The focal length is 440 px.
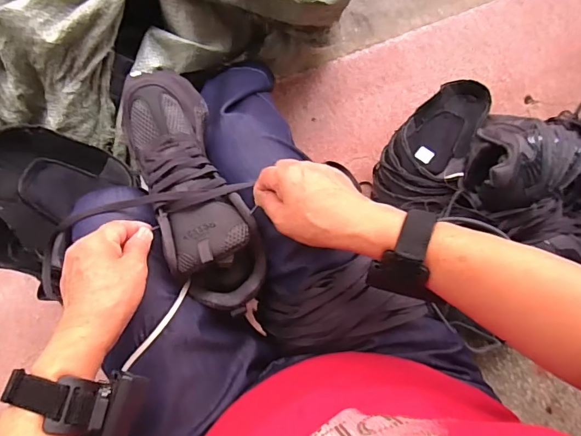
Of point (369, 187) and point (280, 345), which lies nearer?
point (280, 345)

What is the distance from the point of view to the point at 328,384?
0.338 metres

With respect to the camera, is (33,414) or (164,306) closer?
(33,414)

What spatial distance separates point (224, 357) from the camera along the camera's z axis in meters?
0.446

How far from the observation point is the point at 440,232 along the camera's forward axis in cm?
31.1

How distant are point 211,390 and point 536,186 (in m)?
0.553

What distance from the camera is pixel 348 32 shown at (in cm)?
90.8

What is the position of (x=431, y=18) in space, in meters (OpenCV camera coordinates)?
(0.295, -0.419, 0.916)

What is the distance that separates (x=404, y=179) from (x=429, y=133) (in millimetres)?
143

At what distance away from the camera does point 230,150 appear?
452 millimetres

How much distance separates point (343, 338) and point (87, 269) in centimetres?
23.5

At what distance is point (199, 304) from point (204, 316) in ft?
0.041

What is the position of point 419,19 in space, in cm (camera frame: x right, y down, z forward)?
(27.2, -41.8, 92.0)

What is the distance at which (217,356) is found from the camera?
44.3 centimetres

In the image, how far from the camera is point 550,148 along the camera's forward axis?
66.6cm

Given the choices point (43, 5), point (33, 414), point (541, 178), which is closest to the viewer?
point (33, 414)

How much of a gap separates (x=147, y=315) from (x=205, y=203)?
0.394ft

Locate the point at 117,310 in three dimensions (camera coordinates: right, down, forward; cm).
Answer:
(-13.0, 7.0, 32.8)

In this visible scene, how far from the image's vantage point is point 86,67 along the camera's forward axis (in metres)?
0.585

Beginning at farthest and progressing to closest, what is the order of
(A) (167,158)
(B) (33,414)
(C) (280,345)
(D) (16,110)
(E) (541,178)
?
1. (E) (541,178)
2. (D) (16,110)
3. (C) (280,345)
4. (A) (167,158)
5. (B) (33,414)

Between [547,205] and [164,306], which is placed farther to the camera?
[547,205]

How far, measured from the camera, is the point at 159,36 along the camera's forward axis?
2.019 feet

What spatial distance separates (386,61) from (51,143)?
638 millimetres
